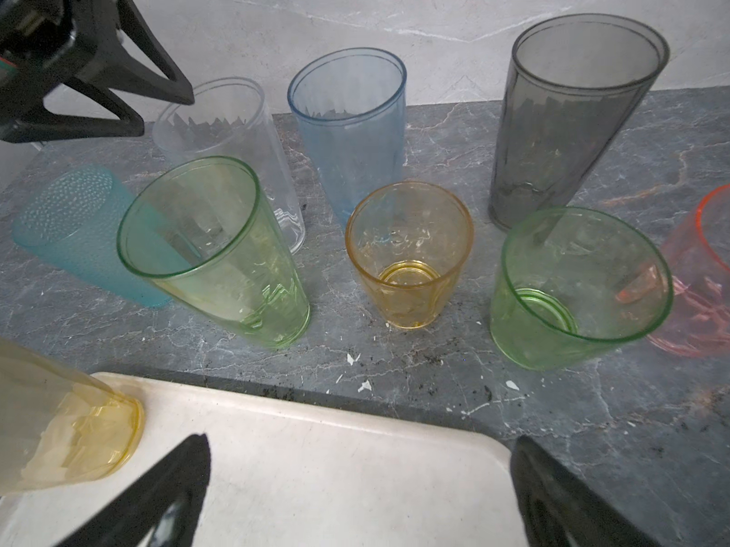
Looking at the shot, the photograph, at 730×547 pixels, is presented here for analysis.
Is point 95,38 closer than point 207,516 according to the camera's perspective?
Yes

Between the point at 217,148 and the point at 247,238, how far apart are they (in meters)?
0.077

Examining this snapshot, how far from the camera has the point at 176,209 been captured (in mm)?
196

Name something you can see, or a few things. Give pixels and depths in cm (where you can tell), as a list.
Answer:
- beige tray (319, 474): 21.7 cm
- clear glass (225, 141)
- tall yellow glass (35, 427)

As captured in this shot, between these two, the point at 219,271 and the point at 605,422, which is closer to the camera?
the point at 219,271

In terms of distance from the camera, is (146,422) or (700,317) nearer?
(700,317)

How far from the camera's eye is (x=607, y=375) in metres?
0.224

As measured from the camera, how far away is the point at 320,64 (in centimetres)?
23.2

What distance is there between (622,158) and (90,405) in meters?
0.509

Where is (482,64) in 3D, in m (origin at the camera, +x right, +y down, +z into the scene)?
(0.148, -0.244, 0.386)

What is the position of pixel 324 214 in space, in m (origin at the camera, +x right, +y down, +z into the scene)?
(-0.046, -0.062, 0.343)

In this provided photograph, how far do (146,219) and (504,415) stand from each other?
267 millimetres

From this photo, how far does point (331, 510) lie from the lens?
0.206 m

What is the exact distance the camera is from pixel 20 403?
0.545ft

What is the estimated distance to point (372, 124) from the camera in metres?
0.197

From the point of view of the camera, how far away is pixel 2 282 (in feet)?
1.210

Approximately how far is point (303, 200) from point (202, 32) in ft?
0.871

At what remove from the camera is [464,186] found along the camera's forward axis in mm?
334
